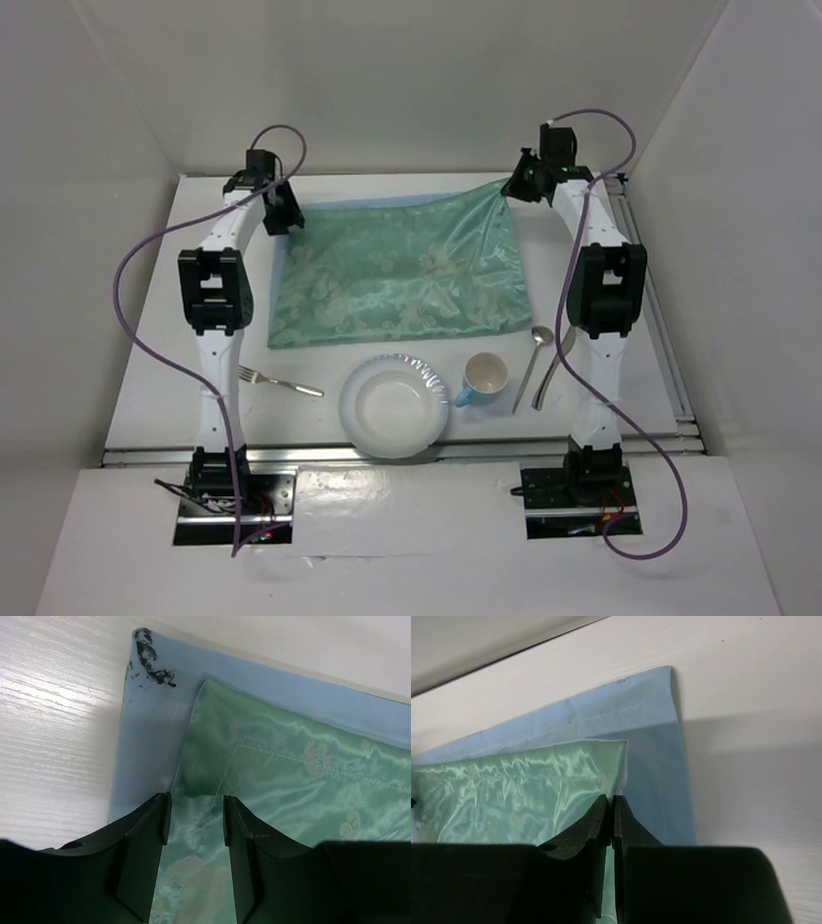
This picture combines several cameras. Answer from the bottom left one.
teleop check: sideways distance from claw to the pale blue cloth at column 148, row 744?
2.6 centimetres to the left
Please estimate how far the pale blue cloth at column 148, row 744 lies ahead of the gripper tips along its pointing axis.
1.8 centimetres
